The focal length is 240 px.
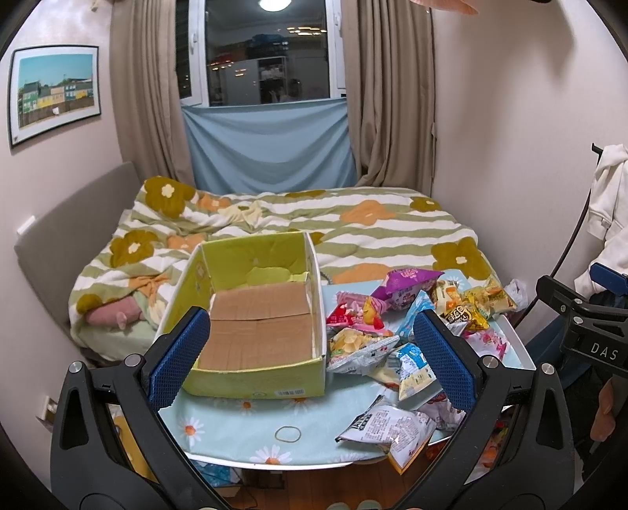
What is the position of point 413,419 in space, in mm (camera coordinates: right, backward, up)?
(131, -230, -234)

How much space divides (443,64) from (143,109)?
1.97m

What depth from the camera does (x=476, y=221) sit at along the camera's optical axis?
112.5cm

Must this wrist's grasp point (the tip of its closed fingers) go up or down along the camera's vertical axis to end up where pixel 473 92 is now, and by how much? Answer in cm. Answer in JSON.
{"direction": "up", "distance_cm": 84.3}

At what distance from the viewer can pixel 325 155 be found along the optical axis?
5.501 ft

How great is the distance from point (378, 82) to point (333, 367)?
4.769 feet

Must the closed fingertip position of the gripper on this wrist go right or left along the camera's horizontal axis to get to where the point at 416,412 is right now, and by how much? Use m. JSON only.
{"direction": "right", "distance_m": 0.142}

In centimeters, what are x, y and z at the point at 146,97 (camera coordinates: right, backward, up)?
(-106.3, -105.9, 91.3)

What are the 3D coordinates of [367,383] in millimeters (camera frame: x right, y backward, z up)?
(92, -348, -241)

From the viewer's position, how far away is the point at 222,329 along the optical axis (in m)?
0.45

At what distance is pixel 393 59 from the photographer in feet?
3.65

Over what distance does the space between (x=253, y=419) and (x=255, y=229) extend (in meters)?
0.94

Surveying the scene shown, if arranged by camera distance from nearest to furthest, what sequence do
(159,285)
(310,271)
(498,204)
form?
1. (310,271)
2. (159,285)
3. (498,204)

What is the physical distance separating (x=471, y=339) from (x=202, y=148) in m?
1.81

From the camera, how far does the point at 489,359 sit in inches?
2.53

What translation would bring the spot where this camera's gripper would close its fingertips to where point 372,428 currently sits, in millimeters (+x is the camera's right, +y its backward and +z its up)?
(75, -100, -205)

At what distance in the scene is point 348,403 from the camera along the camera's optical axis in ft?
1.05

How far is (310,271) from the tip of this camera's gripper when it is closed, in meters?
0.38

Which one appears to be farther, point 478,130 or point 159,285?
point 478,130

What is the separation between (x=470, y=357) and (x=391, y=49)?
1.64 m

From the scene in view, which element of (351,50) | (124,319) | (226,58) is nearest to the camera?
(124,319)

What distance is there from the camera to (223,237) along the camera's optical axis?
3.676ft

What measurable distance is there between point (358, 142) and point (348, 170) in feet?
0.96

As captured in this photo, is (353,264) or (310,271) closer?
(310,271)

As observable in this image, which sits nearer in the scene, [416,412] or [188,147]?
[416,412]

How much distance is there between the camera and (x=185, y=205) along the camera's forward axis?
113.6 cm

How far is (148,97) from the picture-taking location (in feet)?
3.51
